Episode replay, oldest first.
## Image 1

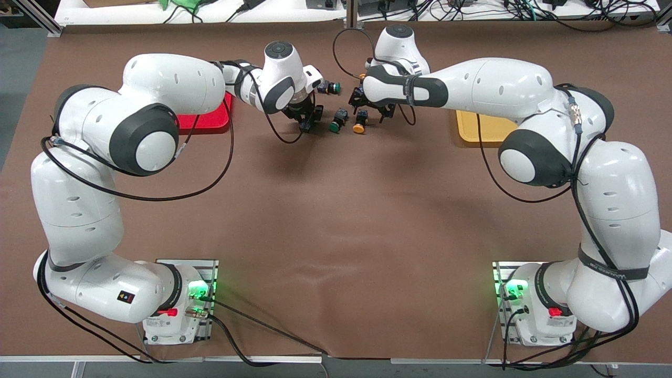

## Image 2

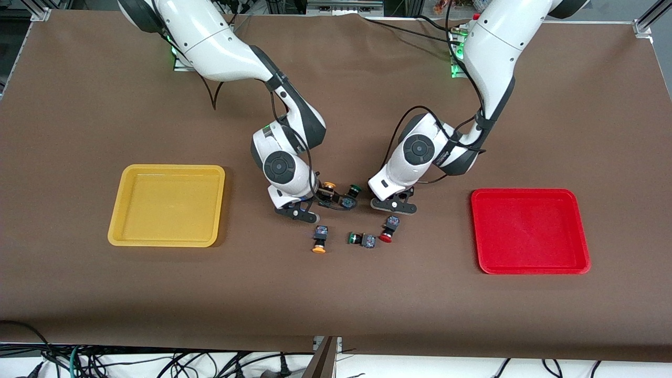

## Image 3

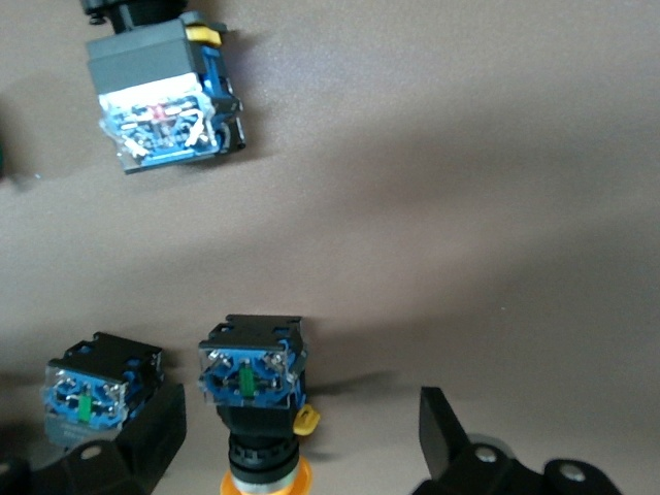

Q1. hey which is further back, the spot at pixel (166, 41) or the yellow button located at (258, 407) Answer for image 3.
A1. The yellow button located at (258, 407)

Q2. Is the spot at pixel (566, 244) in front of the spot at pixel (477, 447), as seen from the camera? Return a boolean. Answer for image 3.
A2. False

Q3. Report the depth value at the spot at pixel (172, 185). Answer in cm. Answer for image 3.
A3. 15.5 cm

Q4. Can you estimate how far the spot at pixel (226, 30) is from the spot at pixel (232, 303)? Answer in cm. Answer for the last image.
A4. 10.2 cm

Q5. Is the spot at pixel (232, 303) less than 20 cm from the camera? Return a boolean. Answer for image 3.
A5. True

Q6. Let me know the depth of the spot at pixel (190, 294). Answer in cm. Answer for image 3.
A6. 16.8 cm

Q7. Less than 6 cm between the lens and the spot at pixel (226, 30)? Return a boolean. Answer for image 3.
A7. False

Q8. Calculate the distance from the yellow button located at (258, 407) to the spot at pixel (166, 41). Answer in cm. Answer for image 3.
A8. 12.2 cm

